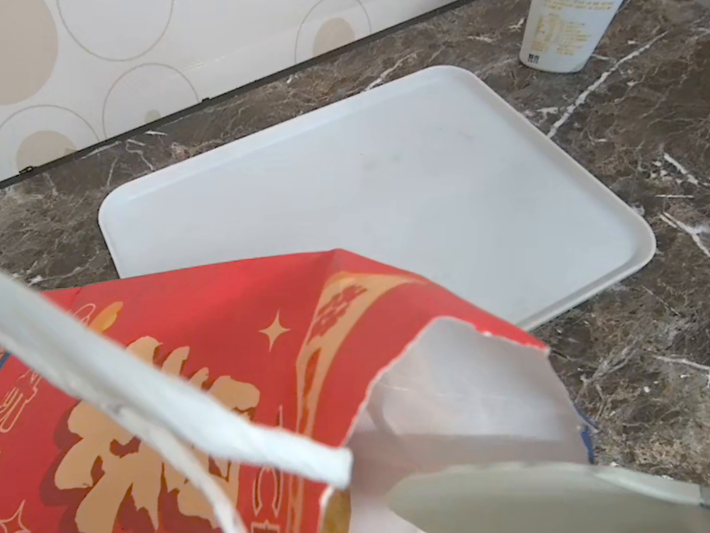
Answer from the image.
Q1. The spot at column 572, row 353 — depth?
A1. roughly 15.2 inches

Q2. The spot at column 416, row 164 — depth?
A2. roughly 19.1 inches

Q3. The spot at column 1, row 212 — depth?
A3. roughly 16.6 inches

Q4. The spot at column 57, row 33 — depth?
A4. roughly 17.3 inches

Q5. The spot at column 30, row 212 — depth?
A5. roughly 16.7 inches

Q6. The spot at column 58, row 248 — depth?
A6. roughly 15.9 inches

